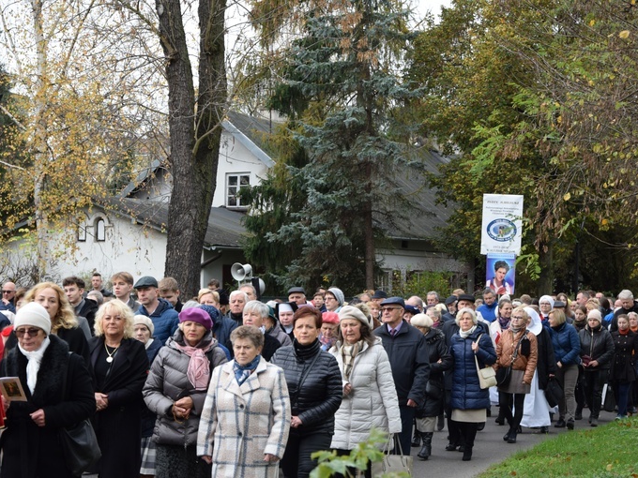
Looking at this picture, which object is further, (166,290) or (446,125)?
(446,125)

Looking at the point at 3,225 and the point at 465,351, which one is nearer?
the point at 465,351

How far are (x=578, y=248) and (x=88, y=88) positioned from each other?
2115 centimetres

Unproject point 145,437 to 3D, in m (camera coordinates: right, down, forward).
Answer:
(-1.57, 1.81, 9.22)

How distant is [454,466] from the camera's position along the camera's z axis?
41.1ft

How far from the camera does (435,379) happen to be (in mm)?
13407

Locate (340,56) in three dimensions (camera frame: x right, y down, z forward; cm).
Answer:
(65, -562, 3113)

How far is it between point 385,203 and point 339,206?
1.46m

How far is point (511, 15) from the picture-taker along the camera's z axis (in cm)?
3077

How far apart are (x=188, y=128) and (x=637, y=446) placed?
29.5ft

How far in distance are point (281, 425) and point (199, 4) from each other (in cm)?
1216

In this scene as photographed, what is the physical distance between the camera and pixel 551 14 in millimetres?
14412

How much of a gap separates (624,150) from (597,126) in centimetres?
43

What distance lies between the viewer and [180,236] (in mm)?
17586

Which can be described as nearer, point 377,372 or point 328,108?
point 377,372

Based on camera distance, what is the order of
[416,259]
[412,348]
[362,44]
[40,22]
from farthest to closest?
1. [416,259]
2. [362,44]
3. [40,22]
4. [412,348]

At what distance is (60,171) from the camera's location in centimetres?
2617

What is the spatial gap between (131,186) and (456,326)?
29011 millimetres

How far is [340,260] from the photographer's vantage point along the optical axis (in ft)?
104

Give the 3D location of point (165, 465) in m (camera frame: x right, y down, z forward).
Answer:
(-1.18, 1.74, 7.76)

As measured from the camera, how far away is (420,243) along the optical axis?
146 feet

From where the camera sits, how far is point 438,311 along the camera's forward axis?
16519 millimetres

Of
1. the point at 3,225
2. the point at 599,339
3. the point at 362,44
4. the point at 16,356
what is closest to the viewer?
the point at 16,356
